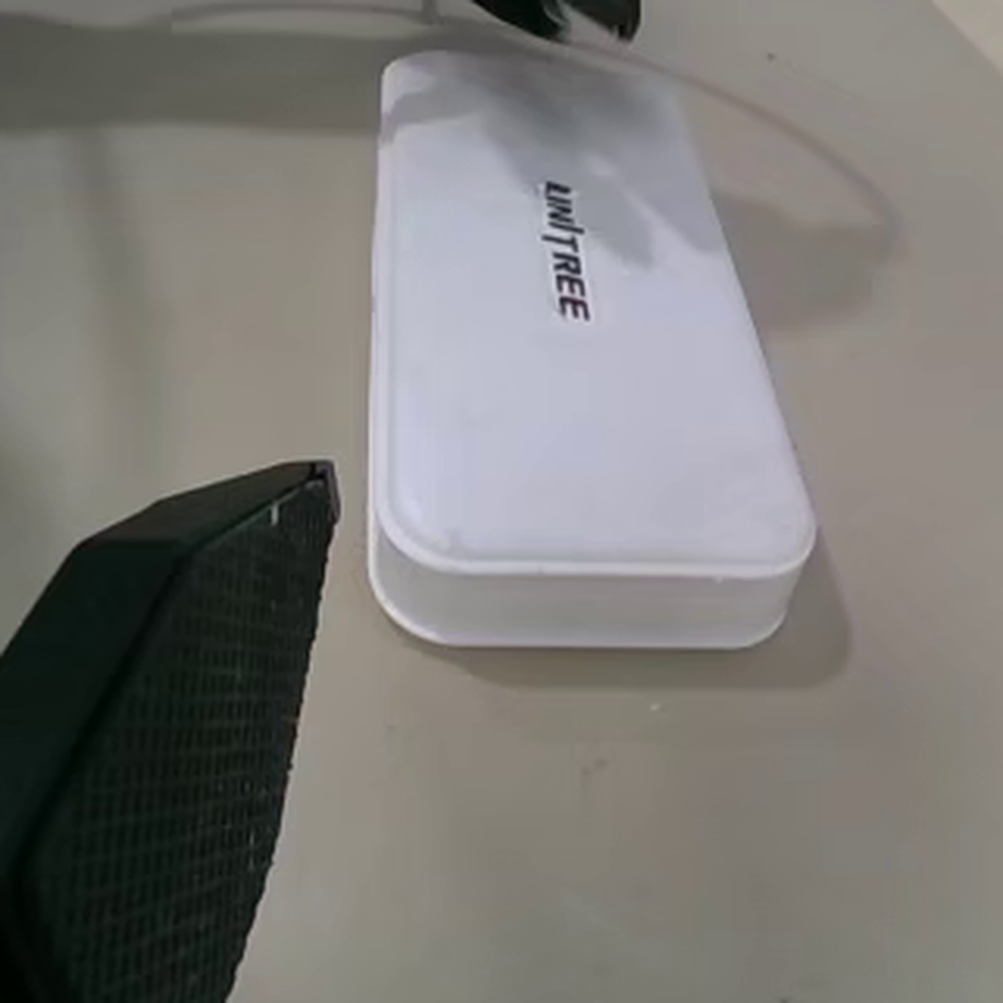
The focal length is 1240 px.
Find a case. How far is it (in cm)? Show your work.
Location: (582, 348)
Edges: (373, 349), (760, 349)
Apparent size = 760 - 373 = 387 px
Actual size ~ 9.0 cm
Distance from the camera = focal length * actual size / apparent size = 1240 * 9.0 / 387 = 28.8 cm
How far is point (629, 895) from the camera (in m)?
0.21
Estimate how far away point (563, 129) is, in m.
0.35
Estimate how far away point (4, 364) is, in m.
0.28
